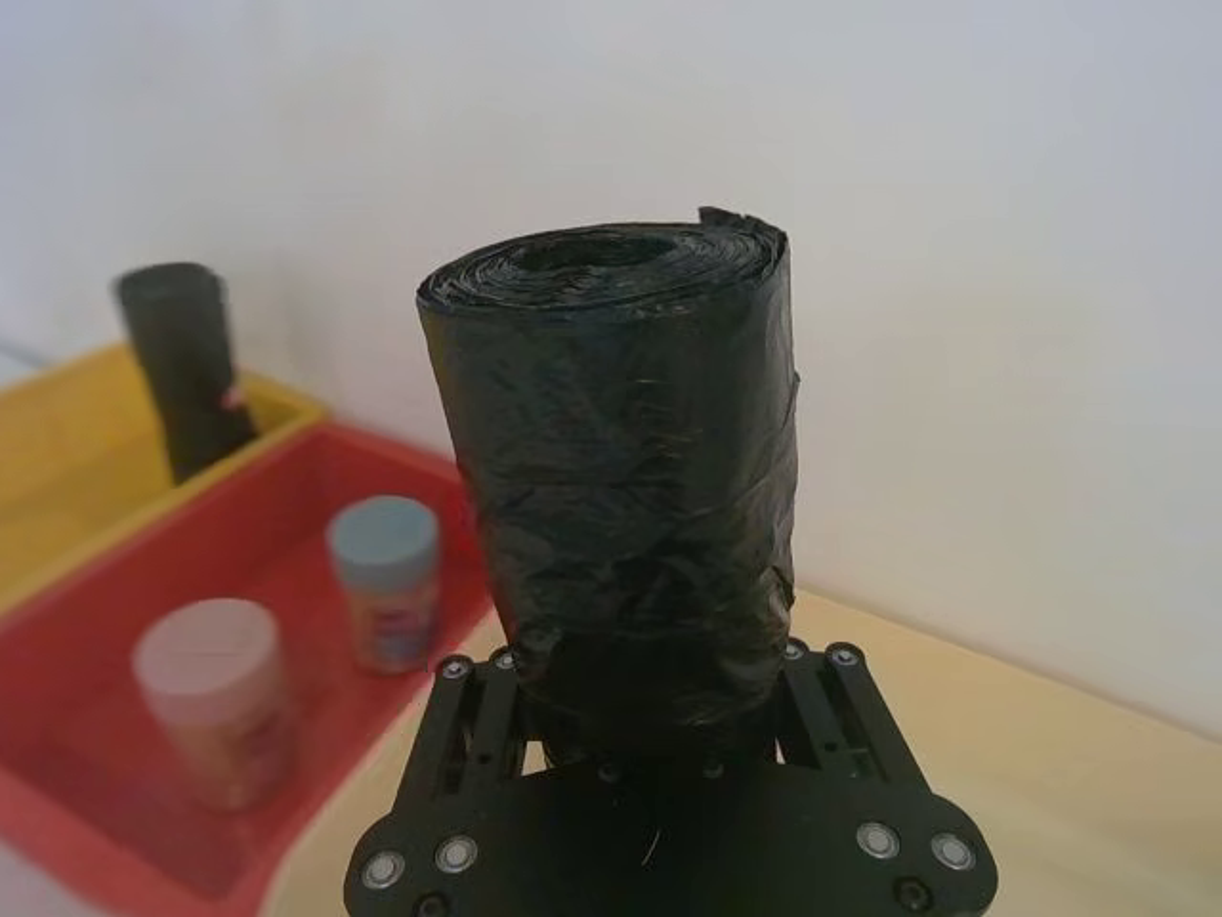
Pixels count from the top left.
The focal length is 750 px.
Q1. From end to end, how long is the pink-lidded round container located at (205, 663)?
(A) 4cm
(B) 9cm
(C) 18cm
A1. B

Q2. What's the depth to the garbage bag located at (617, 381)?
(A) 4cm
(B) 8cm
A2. B

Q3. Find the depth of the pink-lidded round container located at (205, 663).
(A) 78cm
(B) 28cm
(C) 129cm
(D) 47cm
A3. B

